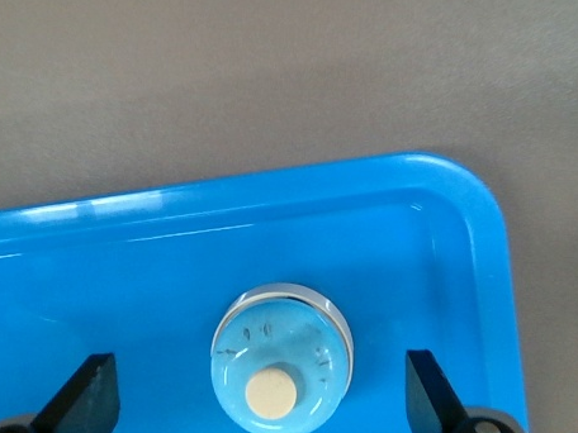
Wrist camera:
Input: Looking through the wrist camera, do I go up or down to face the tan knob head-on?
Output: Down.
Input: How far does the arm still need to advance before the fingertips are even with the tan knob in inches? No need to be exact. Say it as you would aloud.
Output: One inch.
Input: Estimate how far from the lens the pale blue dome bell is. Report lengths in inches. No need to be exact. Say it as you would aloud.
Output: Eight inches.
